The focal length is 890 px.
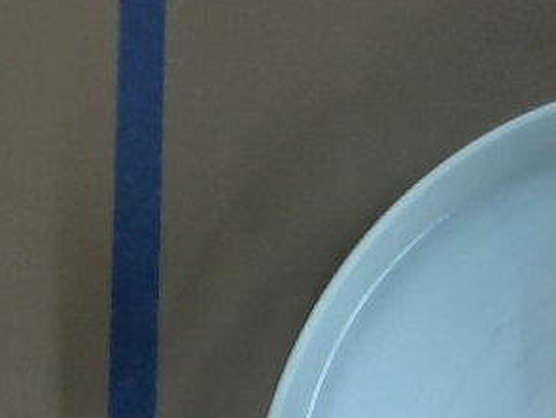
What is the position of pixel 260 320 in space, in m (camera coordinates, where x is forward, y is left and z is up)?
(0.205, 0.004, -0.025)

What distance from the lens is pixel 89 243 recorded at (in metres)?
0.195

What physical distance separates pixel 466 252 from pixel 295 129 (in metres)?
0.047

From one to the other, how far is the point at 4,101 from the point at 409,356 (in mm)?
106

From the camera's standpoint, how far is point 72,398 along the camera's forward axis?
0.195 m

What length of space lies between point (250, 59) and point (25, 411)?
3.65 inches

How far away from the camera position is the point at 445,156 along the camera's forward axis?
0.215 meters

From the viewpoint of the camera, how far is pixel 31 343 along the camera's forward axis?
0.192m

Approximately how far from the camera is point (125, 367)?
198 mm

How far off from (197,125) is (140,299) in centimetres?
4.1

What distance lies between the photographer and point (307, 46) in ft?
0.676

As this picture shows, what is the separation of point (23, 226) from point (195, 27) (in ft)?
0.194

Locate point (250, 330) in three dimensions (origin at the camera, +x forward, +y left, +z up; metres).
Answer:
(0.204, 0.006, -0.027)

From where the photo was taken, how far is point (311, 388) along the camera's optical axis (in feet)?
0.662

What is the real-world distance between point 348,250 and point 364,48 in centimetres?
4.7

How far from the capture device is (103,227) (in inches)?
7.71

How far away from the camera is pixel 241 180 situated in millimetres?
203

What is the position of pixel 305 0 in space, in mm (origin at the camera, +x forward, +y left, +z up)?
(206, -6, 48)
